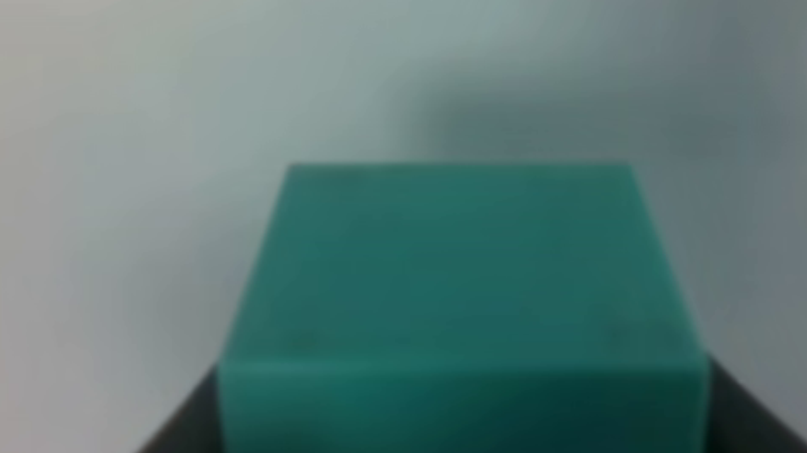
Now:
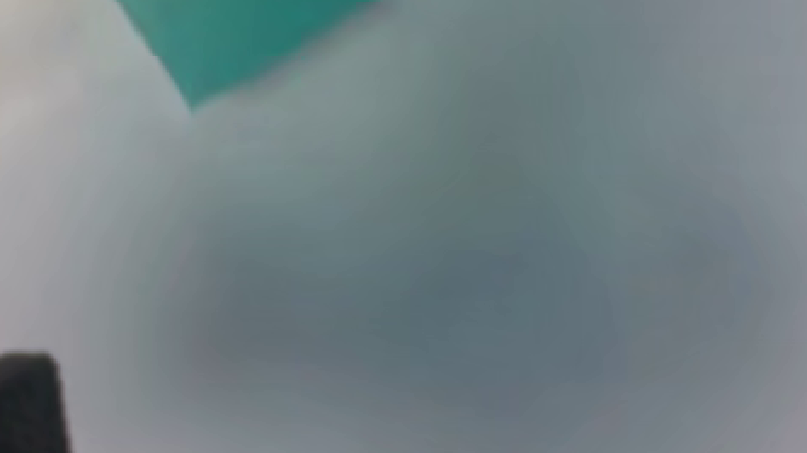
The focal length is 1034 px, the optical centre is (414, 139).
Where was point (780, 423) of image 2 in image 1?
out of view
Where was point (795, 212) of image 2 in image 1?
out of view
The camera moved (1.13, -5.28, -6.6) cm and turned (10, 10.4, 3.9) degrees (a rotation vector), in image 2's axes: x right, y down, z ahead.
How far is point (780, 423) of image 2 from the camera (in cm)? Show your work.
Match in image 1: out of view, so can't triangulate
Depth ≈ 25.9 cm
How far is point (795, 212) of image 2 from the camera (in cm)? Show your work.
Match in image 1: out of view, so can't triangulate
Depth ≈ 25.2 cm
